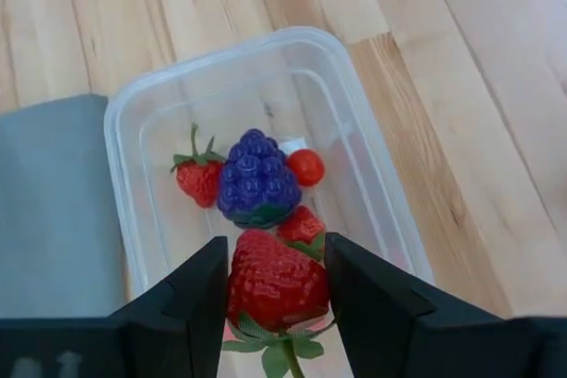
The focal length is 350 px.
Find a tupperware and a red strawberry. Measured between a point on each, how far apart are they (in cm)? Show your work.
Tupperware: pixel (182, 95), depth ≈ 18.0 cm
Red strawberry: pixel (278, 292), depth ≈ 9.1 cm
Difference in the image plane ≈ 8.7 cm
Depth difference = 18.0 − 9.1 = 8.9 cm
Total distance = √(difference in the image plane² + depth difference²) = √(8.7² + 8.9²) = 12.4 cm
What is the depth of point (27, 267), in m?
0.236
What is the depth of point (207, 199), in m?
0.220
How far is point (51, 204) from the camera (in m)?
0.243
